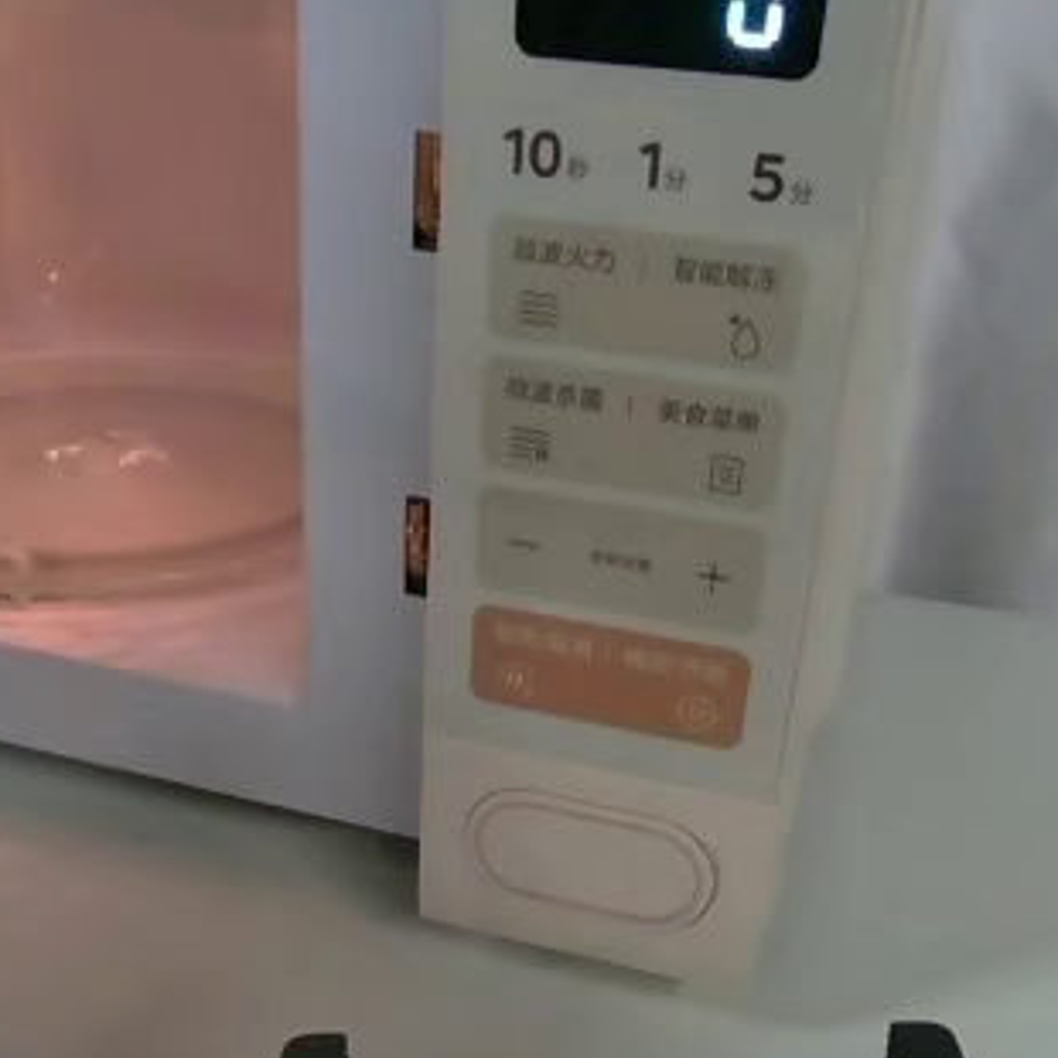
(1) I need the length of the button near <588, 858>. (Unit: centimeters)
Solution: 5.7 cm
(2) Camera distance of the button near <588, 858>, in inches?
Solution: 11.9 in
